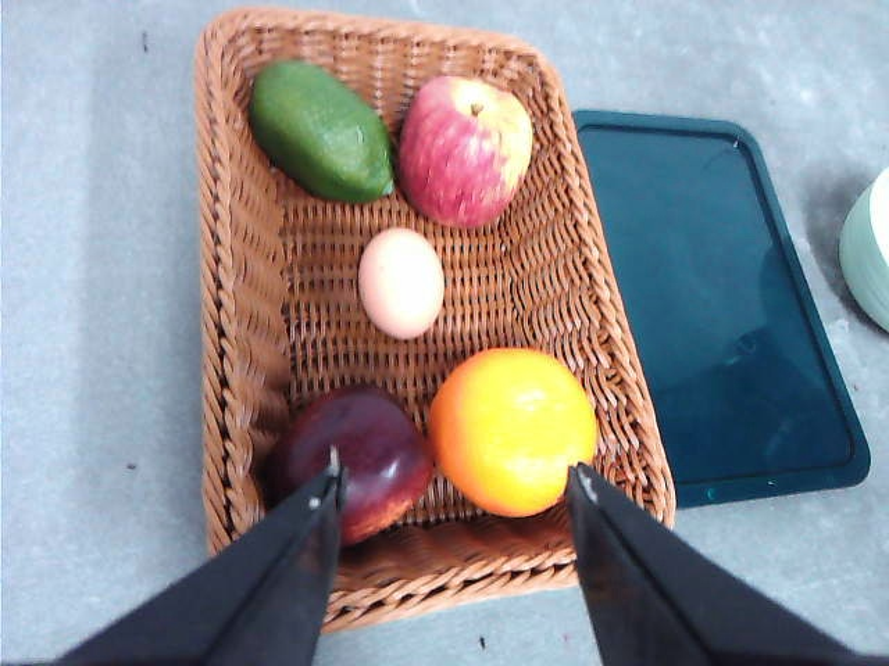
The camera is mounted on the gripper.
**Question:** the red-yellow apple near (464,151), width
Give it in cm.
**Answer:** Looks like 6.6 cm.

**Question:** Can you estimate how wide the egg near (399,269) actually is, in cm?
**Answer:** I'd estimate 4.2 cm.

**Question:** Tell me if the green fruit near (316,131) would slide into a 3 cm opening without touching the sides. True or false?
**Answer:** false

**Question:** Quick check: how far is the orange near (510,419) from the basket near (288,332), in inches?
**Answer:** Looks like 5.0 in.

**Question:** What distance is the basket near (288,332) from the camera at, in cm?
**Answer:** Estimated at 32.5 cm.

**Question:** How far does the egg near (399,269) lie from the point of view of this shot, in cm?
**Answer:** Somewhere near 30.9 cm.

